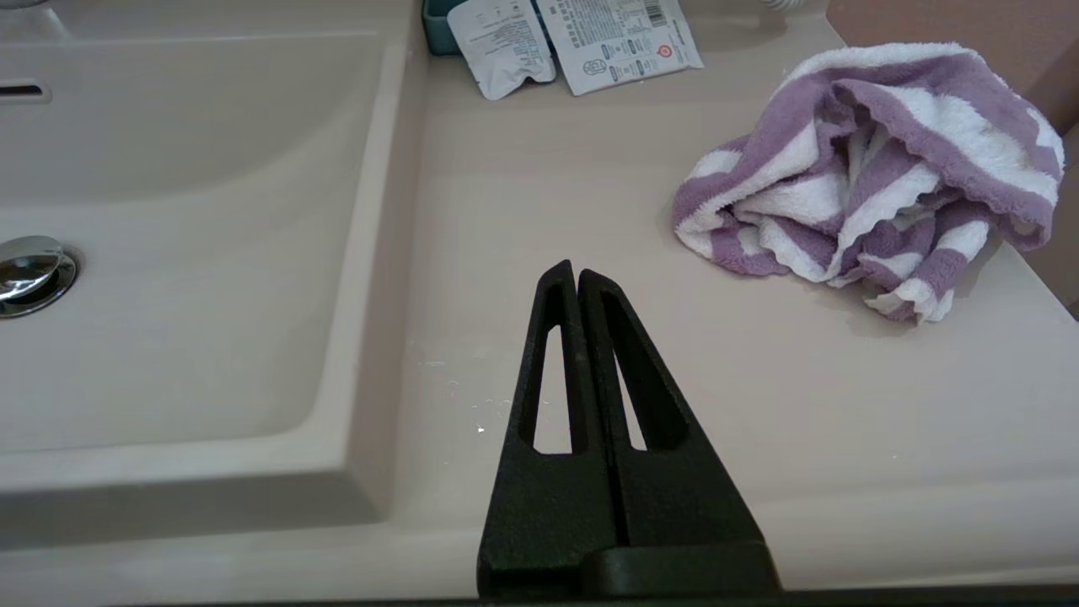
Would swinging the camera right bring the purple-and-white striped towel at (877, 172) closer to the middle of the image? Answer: yes
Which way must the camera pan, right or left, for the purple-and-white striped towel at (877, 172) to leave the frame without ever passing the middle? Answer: left
